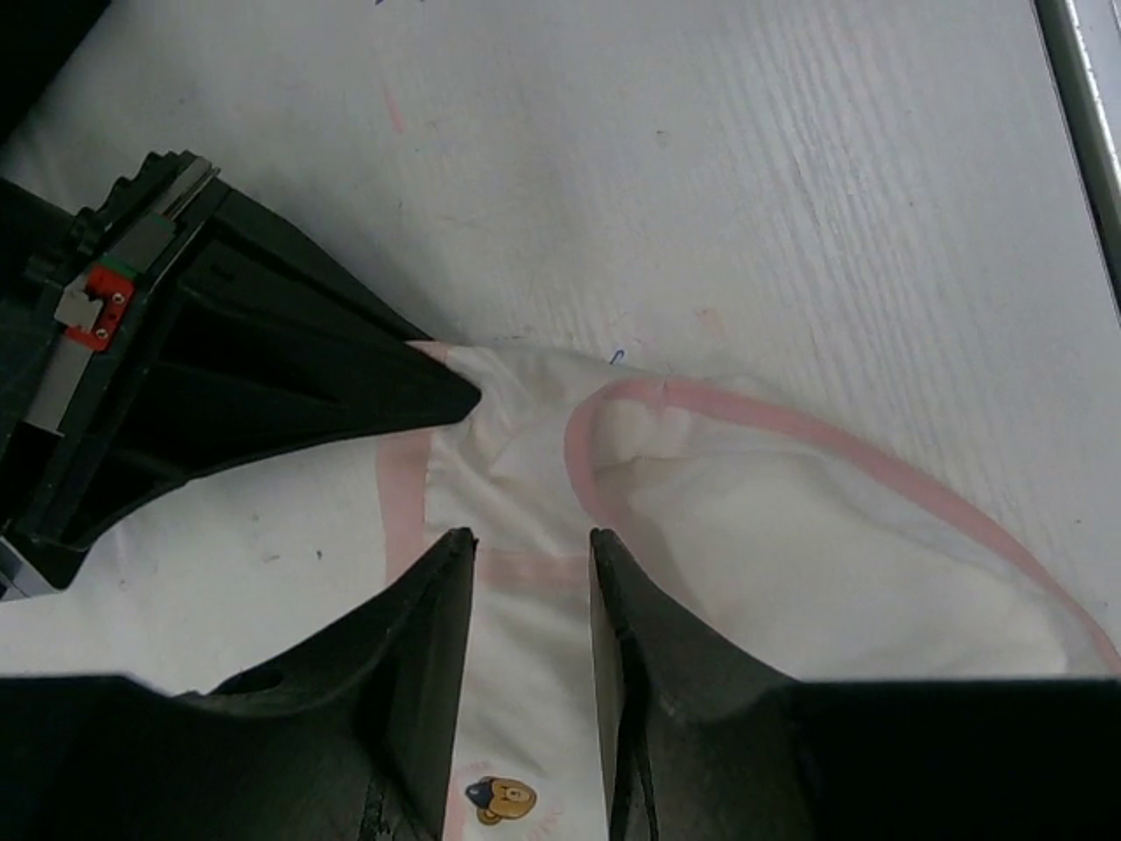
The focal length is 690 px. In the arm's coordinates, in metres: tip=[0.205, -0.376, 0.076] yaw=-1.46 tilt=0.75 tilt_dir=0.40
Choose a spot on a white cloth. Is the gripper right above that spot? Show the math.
White cloth: pixel (526, 491)
Spot straight below the gripper: (596, 481)
Error right in the picture ≈ -0.023 m
Error up in the picture ≈ -0.005 m
Picture right, in the arm's axes = (cos(yaw), sin(yaw)) = (cos(-1.46), sin(-1.46)) = (0.111, -0.994)
Picture up, in the arm's axes = (-sin(yaw), cos(yaw)) = (0.994, 0.111)
Move = error right × picture right + error up × picture up = -0.023 × (0.111, -0.994) + (-0.005) × (0.994, 0.111) = (-0.008, 0.022) m
New position = tip + move = (0.205, -0.376) + (-0.008, 0.022) = (0.197, -0.354) m
Distance to move = √((-0.008)² + 0.022²) = 0.023 m
Lined up (within 0.02 m)? 0.023 ≥ 0.02, so no
